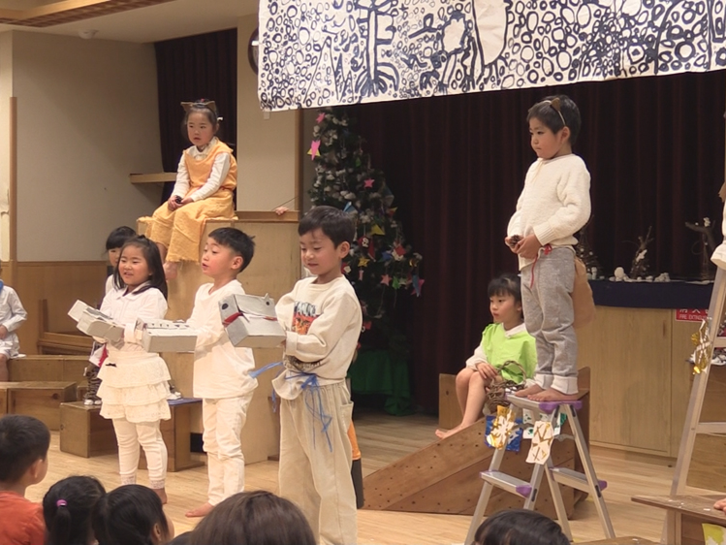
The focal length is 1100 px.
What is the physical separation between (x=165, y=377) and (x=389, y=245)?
262 cm

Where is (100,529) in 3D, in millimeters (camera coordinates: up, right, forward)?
(-578, -590, 2501)

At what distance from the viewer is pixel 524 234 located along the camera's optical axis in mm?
3902

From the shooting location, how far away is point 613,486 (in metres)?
5.32

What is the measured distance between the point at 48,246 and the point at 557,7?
563cm

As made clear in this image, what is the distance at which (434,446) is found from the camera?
4836mm

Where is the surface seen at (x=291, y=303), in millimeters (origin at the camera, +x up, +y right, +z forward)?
(-108, -253, 3903)

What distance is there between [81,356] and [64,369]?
164mm

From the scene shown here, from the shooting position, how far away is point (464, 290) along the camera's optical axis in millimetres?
7271

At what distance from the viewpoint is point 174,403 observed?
583 cm

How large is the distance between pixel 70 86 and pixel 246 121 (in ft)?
5.98

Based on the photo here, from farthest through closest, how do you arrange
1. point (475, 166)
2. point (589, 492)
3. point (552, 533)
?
point (475, 166), point (589, 492), point (552, 533)

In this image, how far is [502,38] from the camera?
175 inches

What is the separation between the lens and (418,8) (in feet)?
15.7

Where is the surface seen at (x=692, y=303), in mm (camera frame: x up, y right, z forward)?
(-156, 1678, 5574)

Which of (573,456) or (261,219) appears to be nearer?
(573,456)

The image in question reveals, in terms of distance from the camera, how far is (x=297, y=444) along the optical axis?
3877 mm

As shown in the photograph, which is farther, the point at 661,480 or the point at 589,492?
the point at 661,480

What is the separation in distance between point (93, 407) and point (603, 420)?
284 centimetres

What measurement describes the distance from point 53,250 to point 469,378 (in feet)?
15.5

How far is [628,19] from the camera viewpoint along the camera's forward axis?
13.2ft

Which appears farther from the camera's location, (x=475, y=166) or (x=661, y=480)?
(x=475, y=166)

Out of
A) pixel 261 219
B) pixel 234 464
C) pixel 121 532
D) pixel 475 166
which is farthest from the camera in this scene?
pixel 475 166
